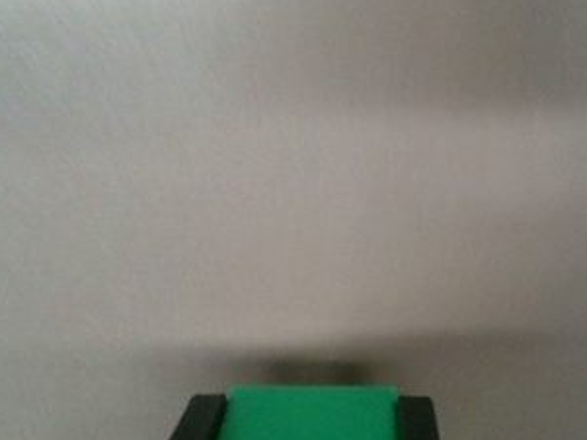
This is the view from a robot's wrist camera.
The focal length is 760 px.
**Question:** What's the range from the camera to the surface at [190, 30] in metres? Just the number.
**Answer:** 0.152

**Question:** Guess how far the surface at [332, 306] is from the lens. Give it in metres. Just the number.
**Answer:** 0.164

**Question:** Let me know whether the surface at [572, 102] is farther from the camera than 0.07 metres. Reply YES or NO.
**Answer:** YES

